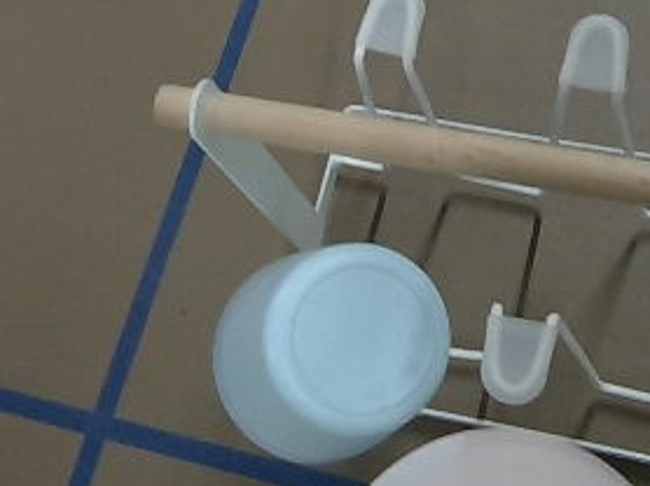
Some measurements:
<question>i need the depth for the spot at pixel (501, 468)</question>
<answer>The spot at pixel (501, 468) sits 0.168 metres from the camera.</answer>
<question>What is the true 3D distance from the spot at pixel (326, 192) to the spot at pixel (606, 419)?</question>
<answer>The vector from the spot at pixel (326, 192) to the spot at pixel (606, 419) has a length of 0.160 metres.</answer>
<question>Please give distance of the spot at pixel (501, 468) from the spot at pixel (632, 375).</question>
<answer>Straight-line distance, the spot at pixel (501, 468) to the spot at pixel (632, 375): 0.305 metres.</answer>
